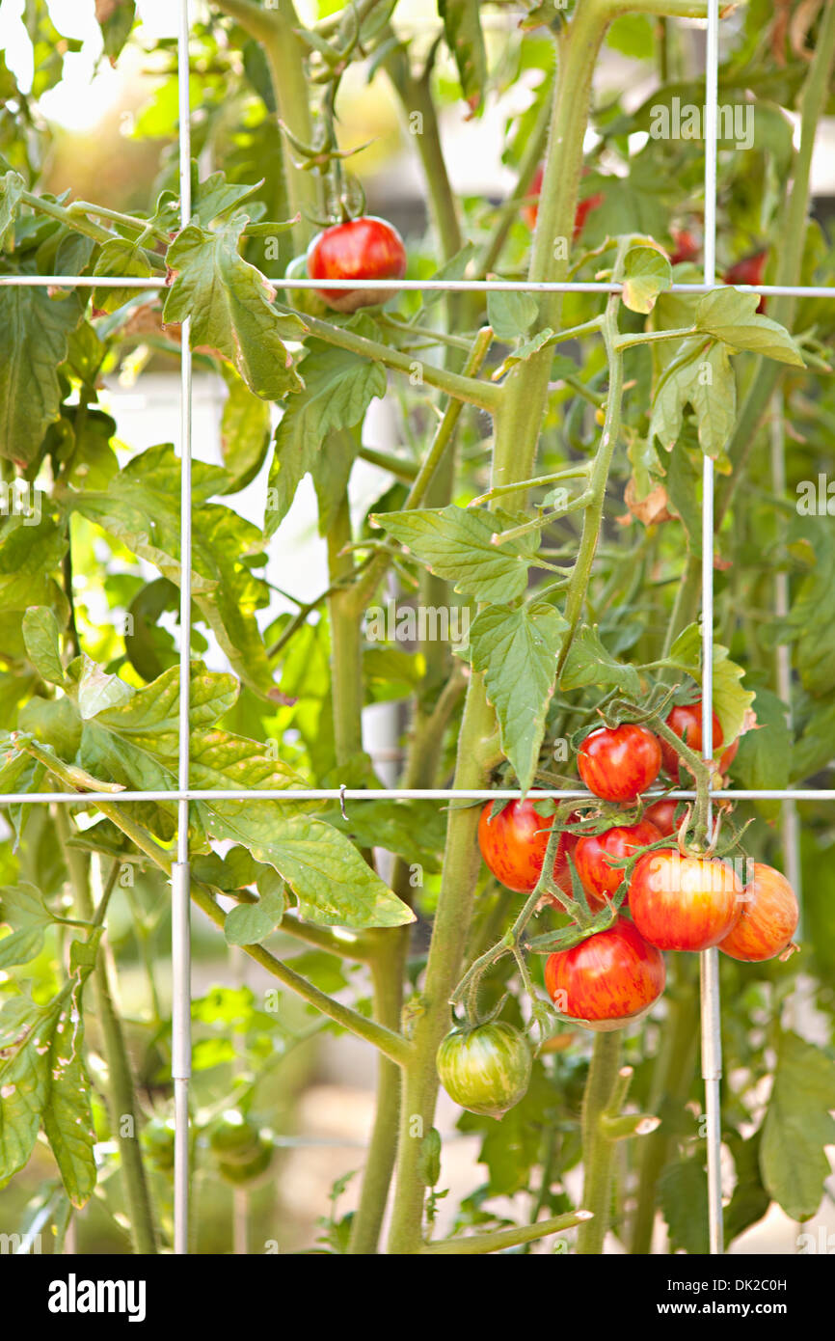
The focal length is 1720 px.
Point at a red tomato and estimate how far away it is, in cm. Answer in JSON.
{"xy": [606, 976], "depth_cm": 67.5}
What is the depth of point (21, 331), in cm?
72.8
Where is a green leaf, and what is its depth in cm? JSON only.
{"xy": [212, 547], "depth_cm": 75.2}
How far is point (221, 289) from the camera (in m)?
0.662
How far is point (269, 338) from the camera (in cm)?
67.1
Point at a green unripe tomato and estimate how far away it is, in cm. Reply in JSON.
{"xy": [485, 1068], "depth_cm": 68.1}
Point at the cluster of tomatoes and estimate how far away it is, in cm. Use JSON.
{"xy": [652, 904], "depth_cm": 66.3}
